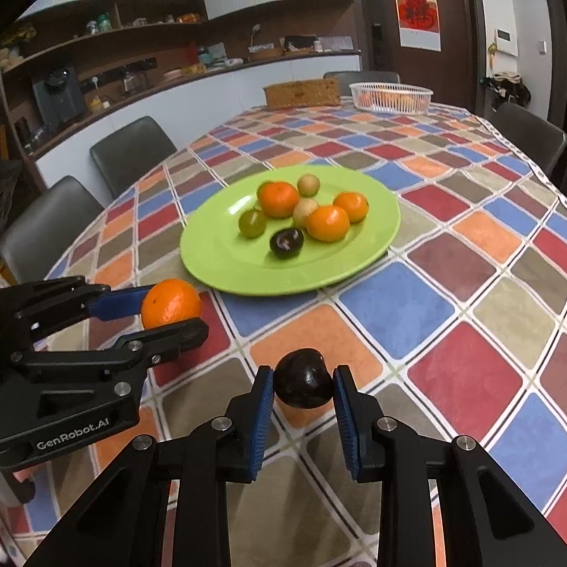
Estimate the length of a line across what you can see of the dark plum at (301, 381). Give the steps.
Physical span ≈ 2.9 cm
Opposite edges: (290, 352), (313, 408)
Span in the image = √((313 - 290)² + (408 - 352)²) = 61 px
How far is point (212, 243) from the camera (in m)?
0.255
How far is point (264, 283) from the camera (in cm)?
20.0
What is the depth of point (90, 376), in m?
0.080
